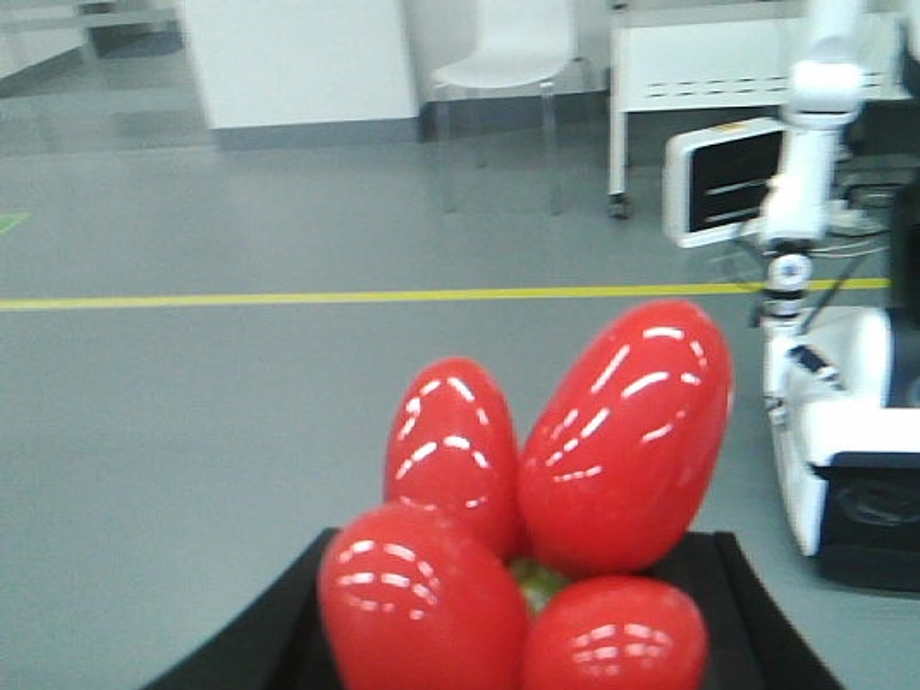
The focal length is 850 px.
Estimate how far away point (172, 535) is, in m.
1.80
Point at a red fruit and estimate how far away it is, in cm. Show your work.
Pixel: (616, 646)
Endpoints: (523, 689), (697, 689)
Size in the image = 697 - 523 = 174 px
True size ~ 1.7 cm
Distance from the camera = focal length * true size / size in the image = 850 * 1.7 / 174 = 8.3 cm
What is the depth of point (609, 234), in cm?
292.7
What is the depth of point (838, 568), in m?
1.48
